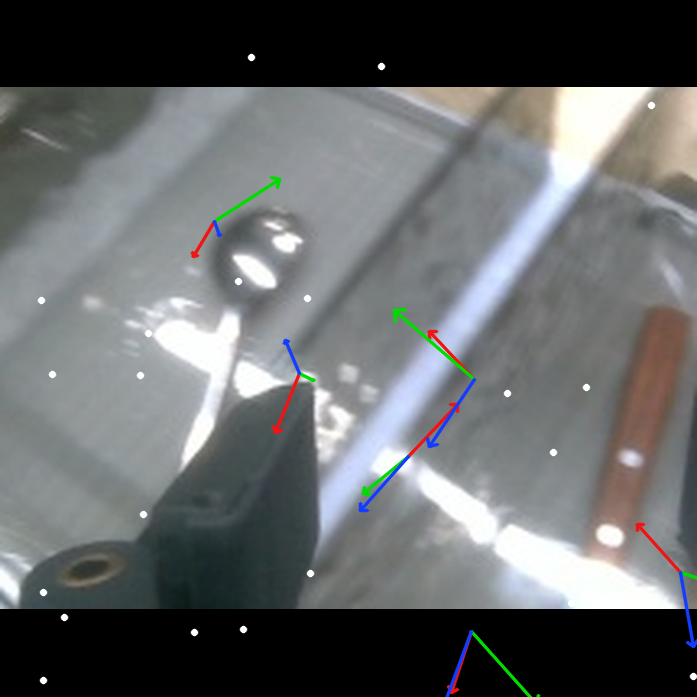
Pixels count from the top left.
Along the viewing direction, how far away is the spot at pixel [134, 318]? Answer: 30.4cm
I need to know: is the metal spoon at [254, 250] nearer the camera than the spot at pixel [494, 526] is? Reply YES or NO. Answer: NO
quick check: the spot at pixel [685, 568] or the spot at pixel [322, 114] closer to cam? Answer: The spot at pixel [685, 568]
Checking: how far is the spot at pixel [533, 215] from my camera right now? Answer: 29.1cm
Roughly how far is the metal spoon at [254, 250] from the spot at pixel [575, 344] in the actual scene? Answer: 14.0cm
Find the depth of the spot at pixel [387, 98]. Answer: 33.7cm
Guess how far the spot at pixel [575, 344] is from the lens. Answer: 25.9cm
